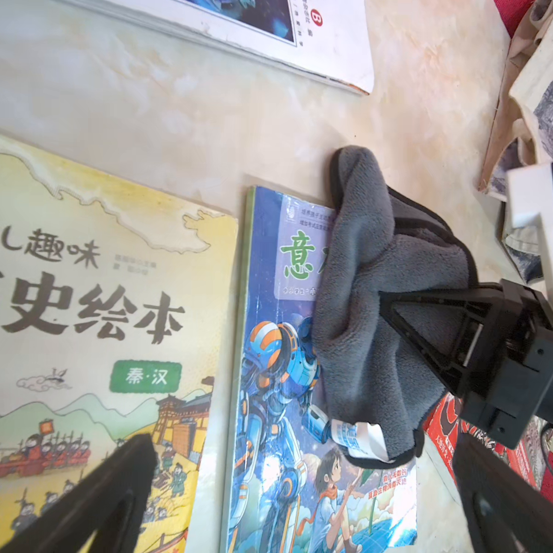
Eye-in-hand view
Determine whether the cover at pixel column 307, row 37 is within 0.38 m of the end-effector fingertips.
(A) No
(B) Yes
B

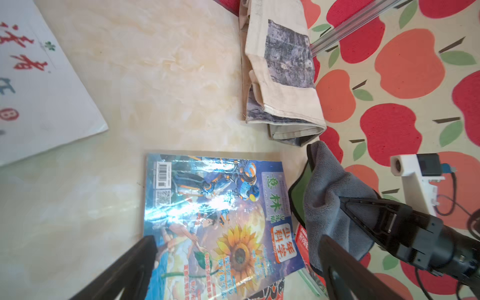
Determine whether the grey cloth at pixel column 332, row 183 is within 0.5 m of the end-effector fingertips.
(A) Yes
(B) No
A

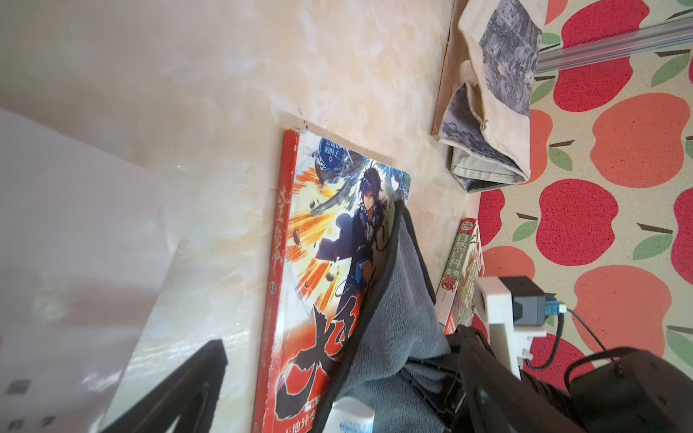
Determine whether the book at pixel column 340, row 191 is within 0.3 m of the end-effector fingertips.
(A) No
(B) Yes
B

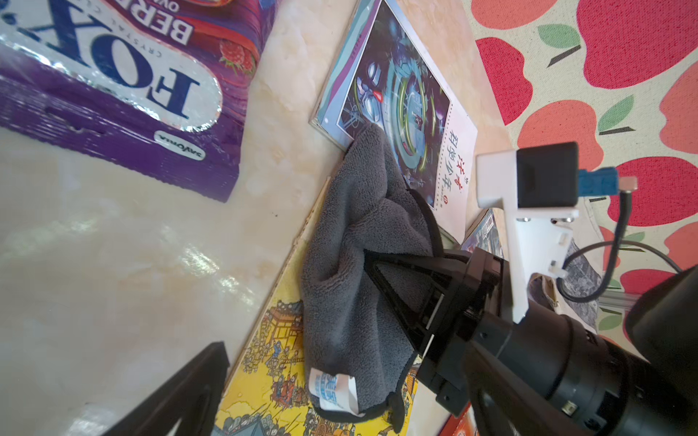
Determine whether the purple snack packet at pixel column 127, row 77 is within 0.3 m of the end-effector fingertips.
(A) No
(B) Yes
B

